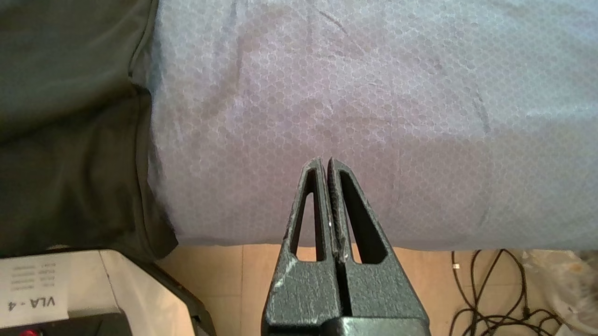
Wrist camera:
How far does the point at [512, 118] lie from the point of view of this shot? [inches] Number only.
10.2
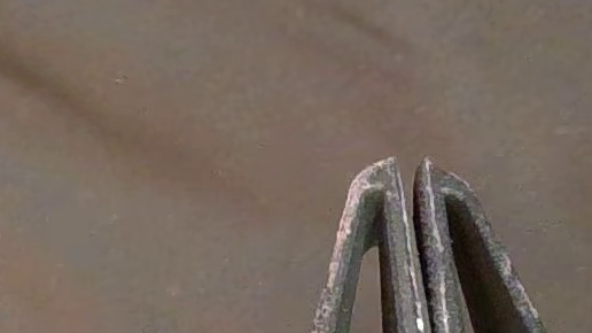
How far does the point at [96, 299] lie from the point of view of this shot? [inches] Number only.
7.4
